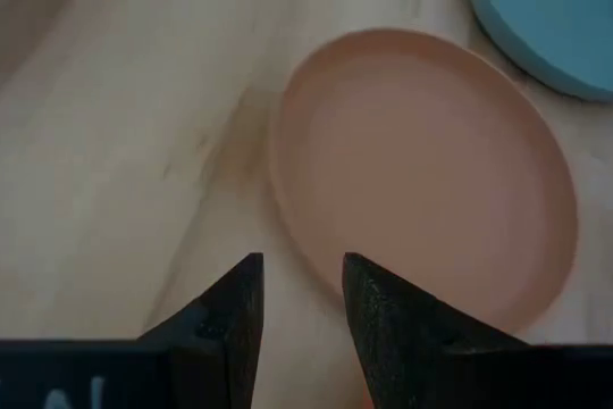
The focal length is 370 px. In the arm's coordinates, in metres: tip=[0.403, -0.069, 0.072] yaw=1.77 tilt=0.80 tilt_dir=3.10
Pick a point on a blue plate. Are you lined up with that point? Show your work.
Blue plate: pixel (565, 39)
Going straight down, the gripper lands at: (259, 310)
Error right in the image ≈ 0.253 m
Error up in the image ≈ 0.226 m
Image right, in the arm's axes = (cos(yaw), sin(yaw)) = (cos(1.77), sin(1.77)) = (-0.198, 0.980)
Image up, in the arm's axes = (-sin(yaw), cos(yaw)) = (-0.980, -0.198)
Move = error right × image right + error up × image up = 0.253 × (-0.198, 0.980) + 0.226 × (-0.980, -0.198) = (-0.272, 0.203) m
New position = tip + move = (0.403, -0.069) + (-0.272, 0.203) = (0.131, 0.134) m
Distance to move = √((-0.272)² + 0.203²) = 0.339 m
Lined up (within 0.02 m)? 0.339 ≥ 0.02, so no
